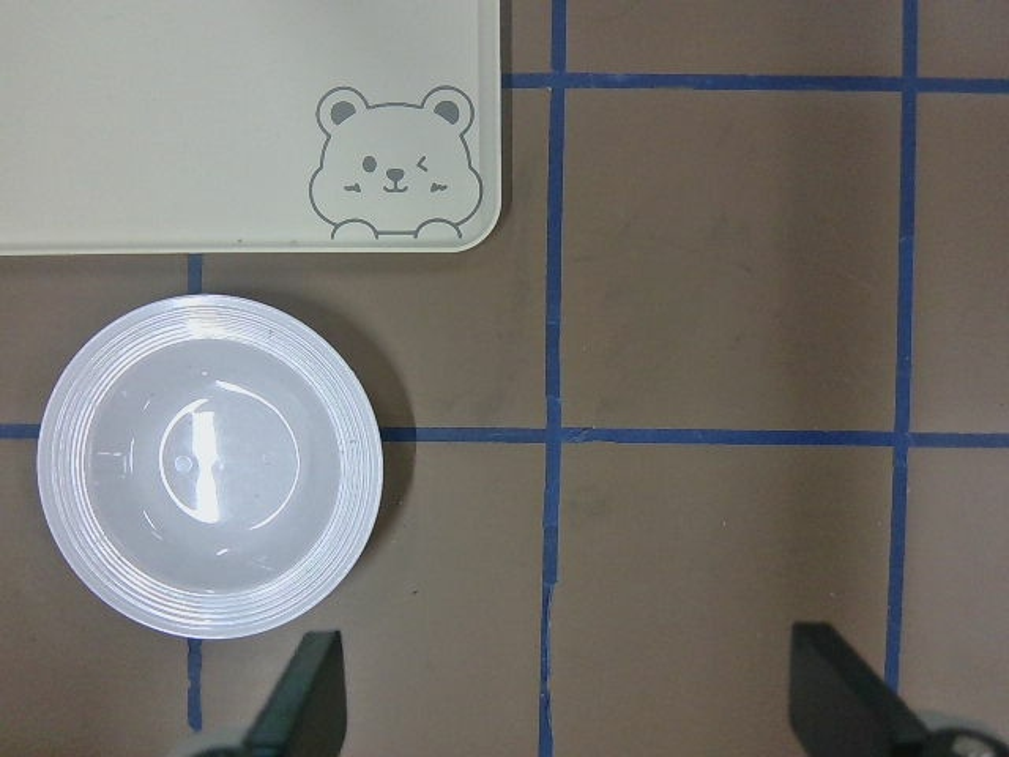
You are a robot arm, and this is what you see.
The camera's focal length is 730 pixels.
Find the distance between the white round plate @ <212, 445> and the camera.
About 50.0 centimetres
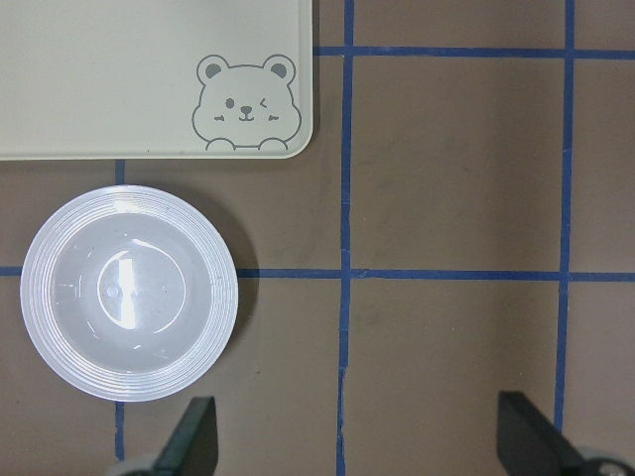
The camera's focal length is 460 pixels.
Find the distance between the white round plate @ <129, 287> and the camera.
About 50.0 centimetres
